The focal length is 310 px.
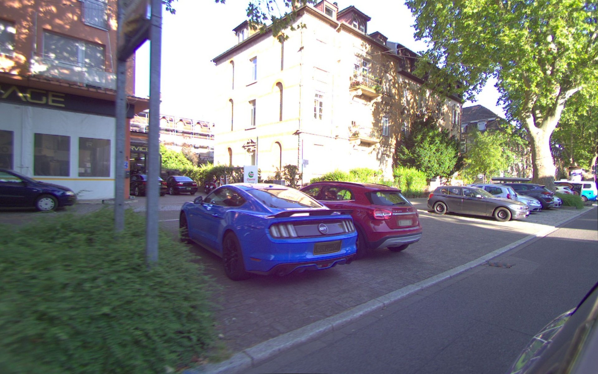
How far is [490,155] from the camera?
39135 mm

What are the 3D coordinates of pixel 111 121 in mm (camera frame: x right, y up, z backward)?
(-8400, 2748, -14171)

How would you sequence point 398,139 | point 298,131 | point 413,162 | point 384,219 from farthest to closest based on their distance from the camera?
point 398,139
point 413,162
point 298,131
point 384,219

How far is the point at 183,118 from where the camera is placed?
5217cm

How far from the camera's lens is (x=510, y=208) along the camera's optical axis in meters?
13.3

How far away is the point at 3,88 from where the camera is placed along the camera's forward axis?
11633mm

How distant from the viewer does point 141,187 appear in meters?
19.3

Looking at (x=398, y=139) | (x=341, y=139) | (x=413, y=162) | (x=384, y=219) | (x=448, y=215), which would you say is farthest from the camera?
(x=398, y=139)

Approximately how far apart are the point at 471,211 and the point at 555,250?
7259 mm

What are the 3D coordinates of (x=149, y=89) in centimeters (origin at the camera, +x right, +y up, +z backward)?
(-143, 88, -303)

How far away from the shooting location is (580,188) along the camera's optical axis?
26225 mm

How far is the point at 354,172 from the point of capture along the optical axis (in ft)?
68.5

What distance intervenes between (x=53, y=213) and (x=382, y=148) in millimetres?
27278

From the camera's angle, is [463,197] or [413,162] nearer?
[463,197]

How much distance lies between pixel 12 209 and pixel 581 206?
102 feet

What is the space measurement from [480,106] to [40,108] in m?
66.3

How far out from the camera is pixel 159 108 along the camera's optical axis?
303 centimetres

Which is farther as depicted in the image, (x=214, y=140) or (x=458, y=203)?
(x=214, y=140)

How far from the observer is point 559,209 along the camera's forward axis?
61.4 feet

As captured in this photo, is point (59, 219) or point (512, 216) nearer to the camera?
point (59, 219)

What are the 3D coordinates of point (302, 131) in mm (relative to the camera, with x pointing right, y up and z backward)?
(511, 3536, -21949)

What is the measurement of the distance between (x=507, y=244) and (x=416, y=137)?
2271cm

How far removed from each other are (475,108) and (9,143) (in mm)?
67537
